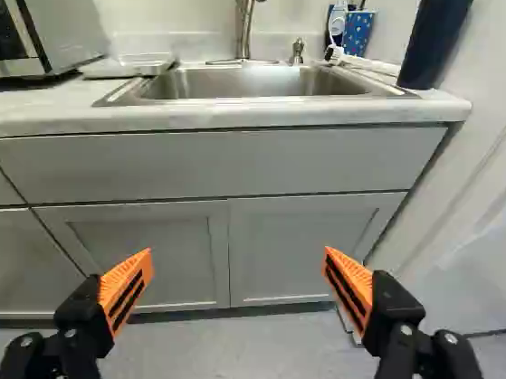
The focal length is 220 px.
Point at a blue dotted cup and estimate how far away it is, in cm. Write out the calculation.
Position in the image: (358, 20)
Edges: (344, 29), (369, 34)
Size in pixels = √((369 - 344)² + (34 - 29)²) = 25 px
True size ≈ 8.0 cm
Depth = focal length × true size / size in pixels = 220 × 8.0 / 25 = 70.4 cm
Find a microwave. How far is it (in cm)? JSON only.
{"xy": [11, 28], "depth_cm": 43.4}
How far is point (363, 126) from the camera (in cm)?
42.1
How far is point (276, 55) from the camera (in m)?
0.832
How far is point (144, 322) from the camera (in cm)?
91.0
